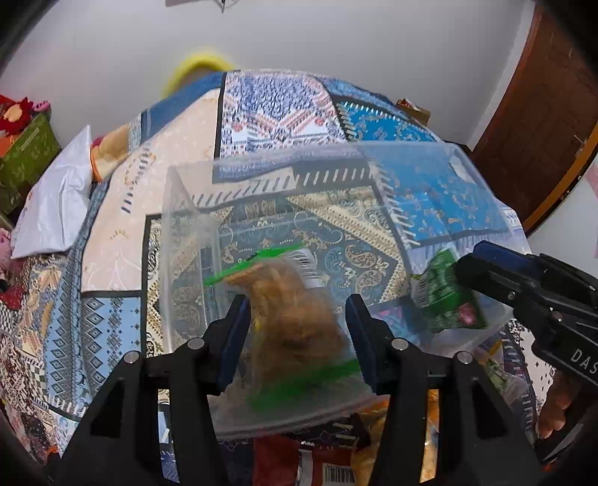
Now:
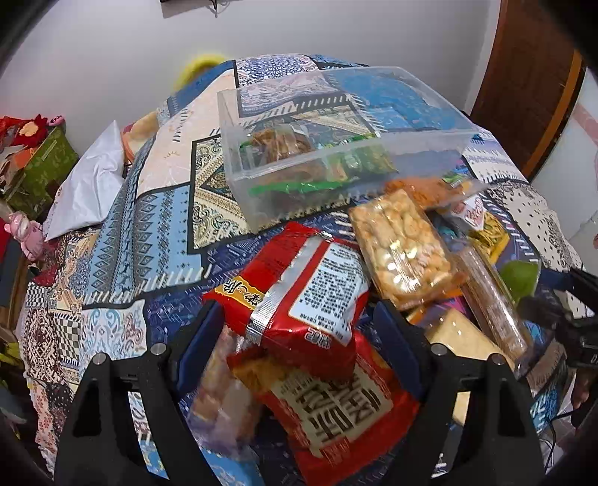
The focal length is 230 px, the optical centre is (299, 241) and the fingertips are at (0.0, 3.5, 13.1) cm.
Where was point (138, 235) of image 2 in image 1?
[88, 355]
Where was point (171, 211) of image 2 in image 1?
[120, 337]
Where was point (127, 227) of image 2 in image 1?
[76, 325]
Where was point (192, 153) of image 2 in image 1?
[144, 239]
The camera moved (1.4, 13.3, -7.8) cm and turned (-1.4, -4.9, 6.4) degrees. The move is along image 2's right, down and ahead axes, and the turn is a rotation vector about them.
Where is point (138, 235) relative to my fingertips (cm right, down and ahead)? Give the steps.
Match in image 1: (88, 355)
Lens distortion: too large to triangulate
Depth ≈ 22.4 cm
Right of the camera ≈ -19.0 cm
Down from the camera ≈ -0.7 cm
Offset = (right, down, depth) − fingertips = (-19.0, -0.7, 22.4) − (0.0, 3.5, 13.1) = (-19.0, -4.2, 9.3) cm
Between the fingers? no
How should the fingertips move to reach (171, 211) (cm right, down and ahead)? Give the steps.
Match in image 1: (120, 337)
Lens distortion: too large to triangulate
Depth ≈ 23.6 cm
Right of the camera ≈ -14.9 cm
Down from the camera ≈ -3.5 cm
Offset = (right, down, depth) − fingertips = (-14.9, -3.5, 23.6) − (0.0, 3.5, 13.1) = (-14.9, -7.0, 10.5) cm
Between the fingers? no
